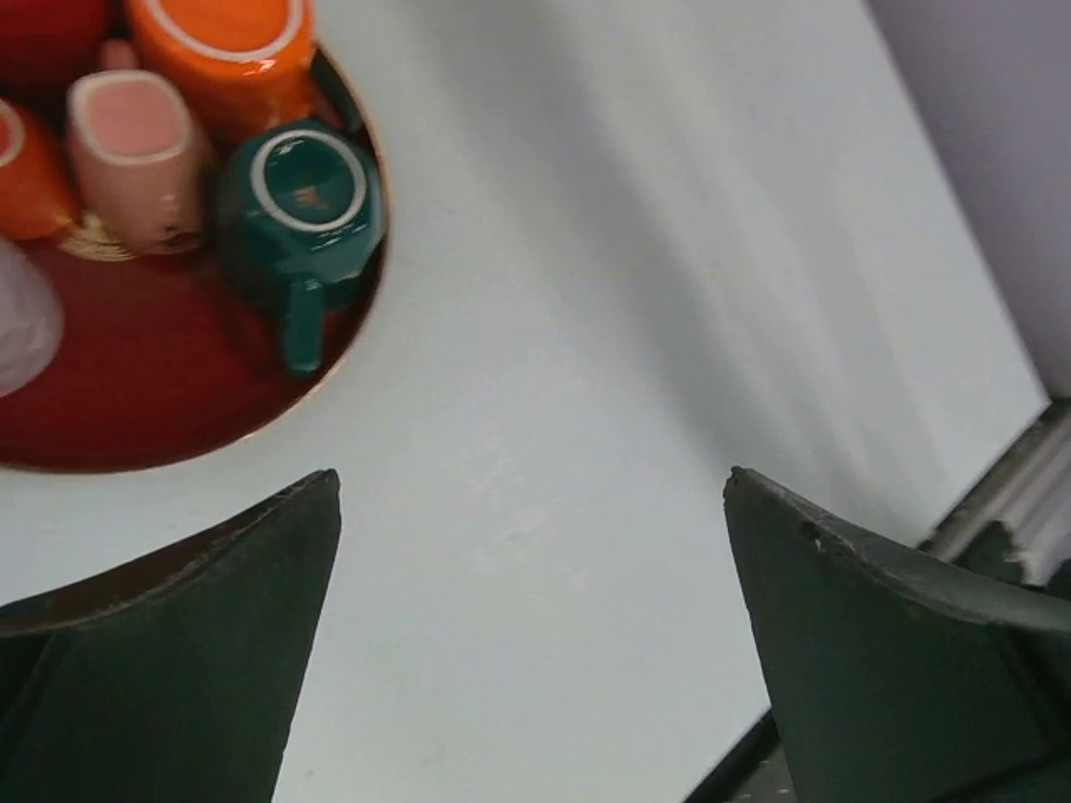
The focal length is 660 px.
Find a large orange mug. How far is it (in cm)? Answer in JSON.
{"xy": [39, 204], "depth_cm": 31.9}
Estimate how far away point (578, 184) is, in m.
0.472
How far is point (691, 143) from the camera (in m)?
0.510
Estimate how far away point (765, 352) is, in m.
0.518
